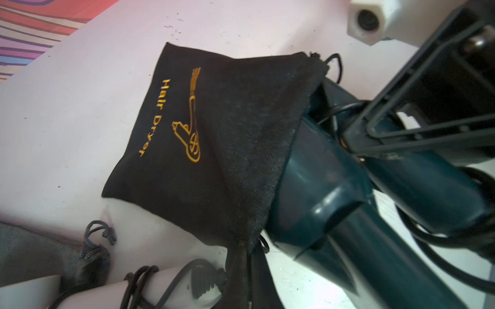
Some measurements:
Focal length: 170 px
Distance of the black pouch at <238, 117> from the lens? Use centimeters. Answer in JSON.
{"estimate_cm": 11.3}
Distance of the grey pouch at <43, 253> from the lens? Use centimeters. Answer in JSON.
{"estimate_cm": 18.5}
what's the in-plane offset to the black pouch at <238, 117> from the tool tip's line
Use centimeters. Answer in JSON. Positive means right and down.
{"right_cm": -0.7, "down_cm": -5.6}
